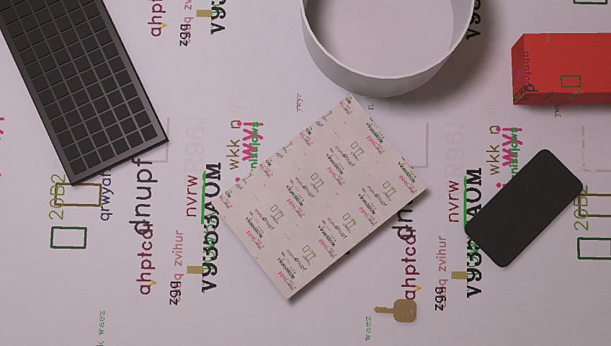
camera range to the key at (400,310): 112.6 cm.
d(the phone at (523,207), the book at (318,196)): 25.1 cm.
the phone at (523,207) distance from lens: 113.7 cm.
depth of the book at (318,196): 112.4 cm.
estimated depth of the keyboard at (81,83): 114.7 cm.
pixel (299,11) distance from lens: 117.7 cm.
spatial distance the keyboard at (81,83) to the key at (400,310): 47.9 cm.
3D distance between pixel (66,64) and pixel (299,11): 29.7 cm.
